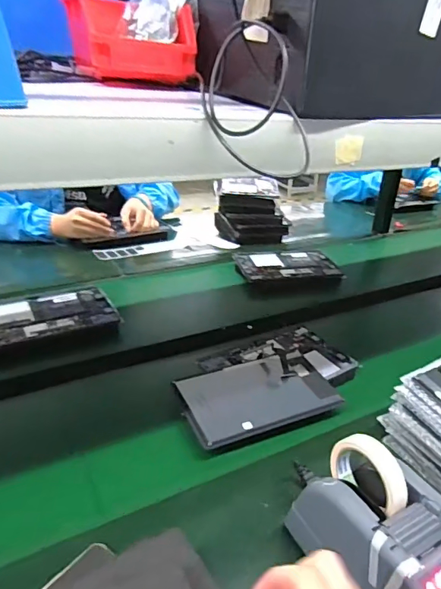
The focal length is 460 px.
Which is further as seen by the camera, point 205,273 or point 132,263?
point 132,263

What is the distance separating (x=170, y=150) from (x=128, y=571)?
372 mm

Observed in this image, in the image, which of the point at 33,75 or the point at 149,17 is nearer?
the point at 33,75

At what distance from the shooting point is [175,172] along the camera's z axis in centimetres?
40.2

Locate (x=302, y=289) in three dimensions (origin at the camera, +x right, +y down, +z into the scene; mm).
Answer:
(211, -9, 1158)

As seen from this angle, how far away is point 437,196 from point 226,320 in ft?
4.37

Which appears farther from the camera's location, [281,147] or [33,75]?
[33,75]

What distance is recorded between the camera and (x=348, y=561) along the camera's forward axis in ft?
1.41

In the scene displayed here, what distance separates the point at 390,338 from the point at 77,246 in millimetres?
887

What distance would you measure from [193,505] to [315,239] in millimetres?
1018

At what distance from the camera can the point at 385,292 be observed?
1204 mm

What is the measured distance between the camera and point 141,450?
2.113 feet

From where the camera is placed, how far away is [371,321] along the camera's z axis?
3.980 ft

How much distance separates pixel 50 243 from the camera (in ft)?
4.33

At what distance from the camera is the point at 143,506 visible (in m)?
0.58

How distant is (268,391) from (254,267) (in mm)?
500

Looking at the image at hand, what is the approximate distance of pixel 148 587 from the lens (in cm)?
39.7

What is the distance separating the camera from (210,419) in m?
0.68

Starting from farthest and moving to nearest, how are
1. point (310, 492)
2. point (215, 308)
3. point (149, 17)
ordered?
point (215, 308) → point (149, 17) → point (310, 492)

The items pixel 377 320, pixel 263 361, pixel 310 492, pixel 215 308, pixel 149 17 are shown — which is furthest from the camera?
pixel 377 320

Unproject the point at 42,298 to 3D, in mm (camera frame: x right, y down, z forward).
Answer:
(-360, 16, 1008)

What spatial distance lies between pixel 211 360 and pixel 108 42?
1.638 feet

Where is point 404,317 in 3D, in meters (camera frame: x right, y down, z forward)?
(0.502, 0.064, 1.197)
